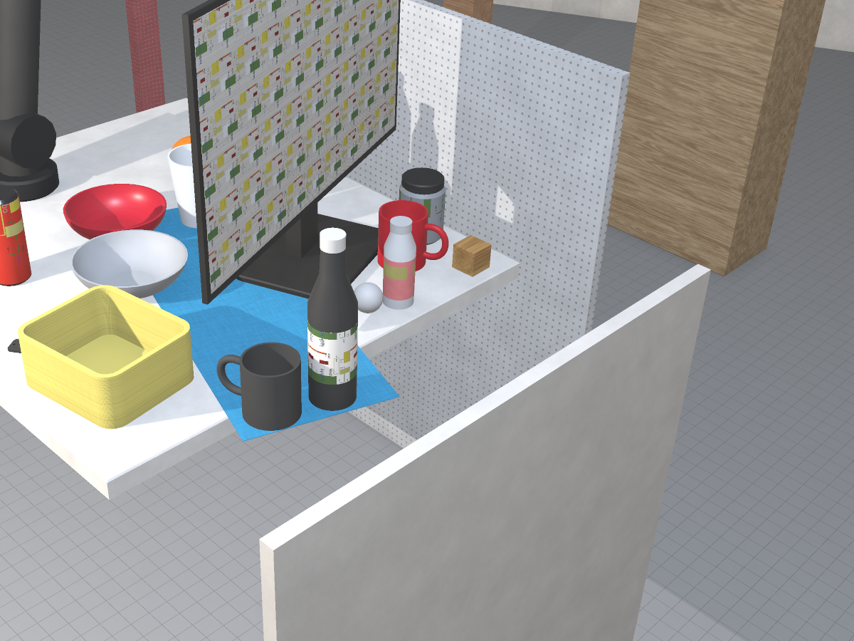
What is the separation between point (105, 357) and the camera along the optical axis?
1489 millimetres

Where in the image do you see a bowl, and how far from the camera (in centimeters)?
(130,261), 167.6 centimeters

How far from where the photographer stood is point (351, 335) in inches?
54.12

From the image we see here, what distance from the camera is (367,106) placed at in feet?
5.823

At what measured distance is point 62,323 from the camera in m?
1.463

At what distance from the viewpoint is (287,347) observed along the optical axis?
4.579ft

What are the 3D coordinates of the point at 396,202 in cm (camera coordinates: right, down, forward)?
(-4.6, -17.4, 171.5)

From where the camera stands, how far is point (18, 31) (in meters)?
1.729

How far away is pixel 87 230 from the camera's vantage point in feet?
5.521

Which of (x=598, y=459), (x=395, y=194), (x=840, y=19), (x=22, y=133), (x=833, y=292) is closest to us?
(x=598, y=459)

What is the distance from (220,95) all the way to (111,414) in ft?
1.297

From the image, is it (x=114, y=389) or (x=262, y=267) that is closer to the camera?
(x=114, y=389)

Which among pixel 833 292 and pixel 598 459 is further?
pixel 833 292

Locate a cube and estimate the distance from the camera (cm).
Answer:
(471, 256), 168.8 cm

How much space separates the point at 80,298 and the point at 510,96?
790mm

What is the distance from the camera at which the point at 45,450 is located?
242.1 cm

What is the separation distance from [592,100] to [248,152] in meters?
0.596

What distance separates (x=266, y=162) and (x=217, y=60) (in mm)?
203

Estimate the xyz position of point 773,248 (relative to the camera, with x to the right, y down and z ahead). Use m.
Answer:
(0.985, -0.203, 3.293)
